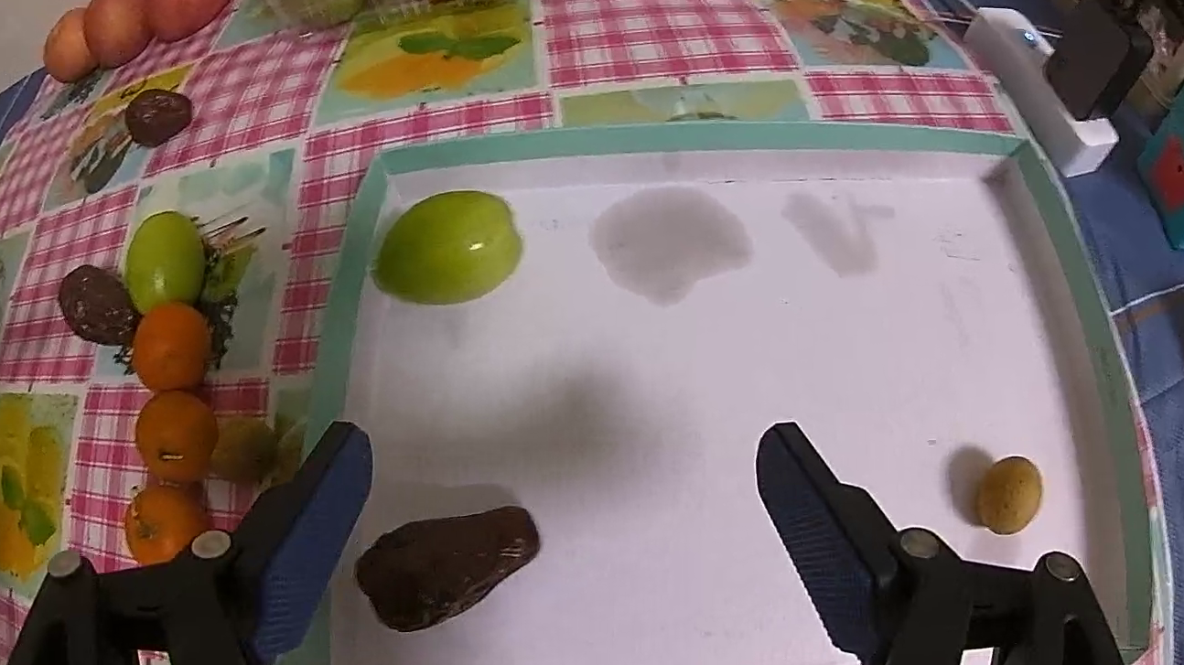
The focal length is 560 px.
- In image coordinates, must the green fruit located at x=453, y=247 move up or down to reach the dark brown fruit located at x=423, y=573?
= down
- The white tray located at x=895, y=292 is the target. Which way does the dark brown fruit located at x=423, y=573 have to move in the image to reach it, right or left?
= right
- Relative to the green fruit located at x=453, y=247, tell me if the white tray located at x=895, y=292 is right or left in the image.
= right
